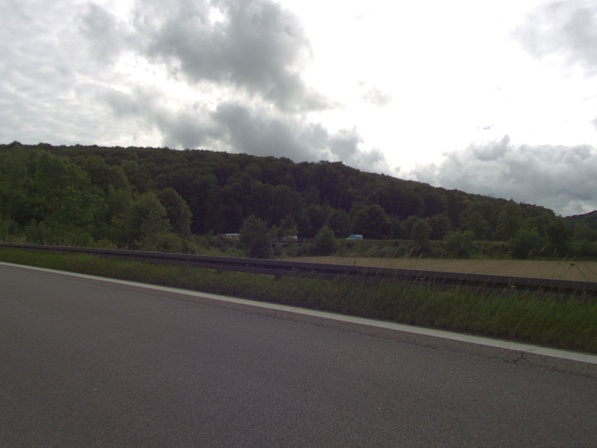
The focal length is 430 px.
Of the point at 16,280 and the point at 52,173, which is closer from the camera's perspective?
the point at 16,280

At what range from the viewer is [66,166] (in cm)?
7225

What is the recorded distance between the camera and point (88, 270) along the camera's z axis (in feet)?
42.1

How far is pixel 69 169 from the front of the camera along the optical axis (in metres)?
72.4

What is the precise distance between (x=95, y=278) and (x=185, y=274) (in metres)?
3.17

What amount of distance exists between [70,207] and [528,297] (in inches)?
3002

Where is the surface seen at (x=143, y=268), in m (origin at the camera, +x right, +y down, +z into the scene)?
(-4.13, 1.15, 11.25)

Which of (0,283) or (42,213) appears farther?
(42,213)

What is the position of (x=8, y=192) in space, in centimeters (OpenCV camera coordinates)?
(-5335, -571, 7700)

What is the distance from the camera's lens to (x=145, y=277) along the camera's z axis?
10925 millimetres

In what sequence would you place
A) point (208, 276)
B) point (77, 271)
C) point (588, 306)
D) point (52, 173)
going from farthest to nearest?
point (52, 173)
point (77, 271)
point (208, 276)
point (588, 306)

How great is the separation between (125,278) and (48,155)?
71986 millimetres

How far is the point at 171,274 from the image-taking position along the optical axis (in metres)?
10.3

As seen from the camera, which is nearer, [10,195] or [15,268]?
[15,268]

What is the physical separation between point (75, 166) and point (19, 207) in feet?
49.9

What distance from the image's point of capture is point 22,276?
12.1 m

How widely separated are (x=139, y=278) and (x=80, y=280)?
175cm

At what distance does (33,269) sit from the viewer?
14.3 metres

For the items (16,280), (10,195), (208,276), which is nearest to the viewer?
(208,276)

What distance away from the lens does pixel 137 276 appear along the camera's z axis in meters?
11.2

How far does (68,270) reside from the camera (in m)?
13.6

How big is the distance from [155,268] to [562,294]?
29.6 feet

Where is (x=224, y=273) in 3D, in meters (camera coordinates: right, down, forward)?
(-1.76, 1.14, 10.09)
